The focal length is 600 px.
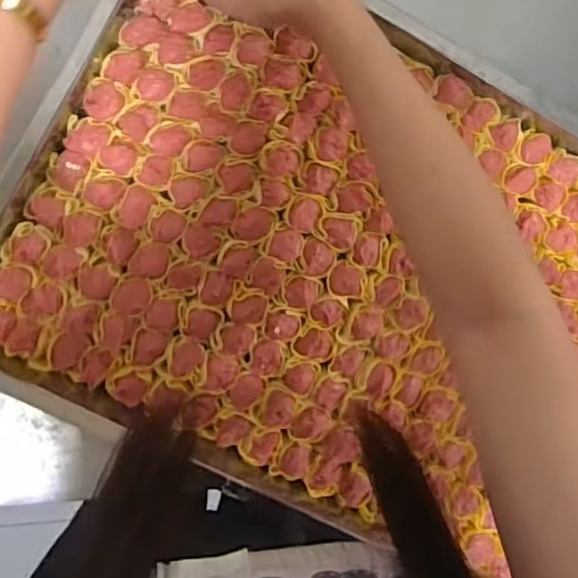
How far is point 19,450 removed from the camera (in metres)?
0.526

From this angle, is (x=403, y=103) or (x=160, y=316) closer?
(x=403, y=103)

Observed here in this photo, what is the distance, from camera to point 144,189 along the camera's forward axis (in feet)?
1.523

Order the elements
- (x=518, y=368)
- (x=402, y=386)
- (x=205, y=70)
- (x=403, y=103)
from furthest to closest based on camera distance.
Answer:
(x=402, y=386) → (x=205, y=70) → (x=403, y=103) → (x=518, y=368)

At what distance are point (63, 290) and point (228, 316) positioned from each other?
124 millimetres

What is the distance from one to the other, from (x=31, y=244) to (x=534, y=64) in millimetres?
449

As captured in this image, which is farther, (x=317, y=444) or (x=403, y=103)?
(x=317, y=444)

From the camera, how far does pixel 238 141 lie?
0.462 metres

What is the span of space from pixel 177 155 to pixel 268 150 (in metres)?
0.070

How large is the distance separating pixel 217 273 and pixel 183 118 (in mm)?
122

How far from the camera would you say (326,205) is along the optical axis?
0.477 metres

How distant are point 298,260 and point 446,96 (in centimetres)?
17.6

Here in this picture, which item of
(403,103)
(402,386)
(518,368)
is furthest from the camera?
(402,386)

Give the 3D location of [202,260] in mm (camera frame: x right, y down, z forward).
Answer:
(-67, -24, 478)

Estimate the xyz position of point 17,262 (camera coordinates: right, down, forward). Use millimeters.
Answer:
(-200, -22, 464)

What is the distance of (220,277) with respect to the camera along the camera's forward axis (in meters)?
0.473

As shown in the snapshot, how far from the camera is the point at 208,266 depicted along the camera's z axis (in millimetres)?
481

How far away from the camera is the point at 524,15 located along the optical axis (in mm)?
499

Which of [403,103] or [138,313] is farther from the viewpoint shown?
[138,313]

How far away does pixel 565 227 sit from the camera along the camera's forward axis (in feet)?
1.570

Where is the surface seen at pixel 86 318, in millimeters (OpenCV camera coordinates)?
(-152, 20, 478)

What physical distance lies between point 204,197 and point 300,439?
21.1cm

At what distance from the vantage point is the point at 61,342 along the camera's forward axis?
1.582ft
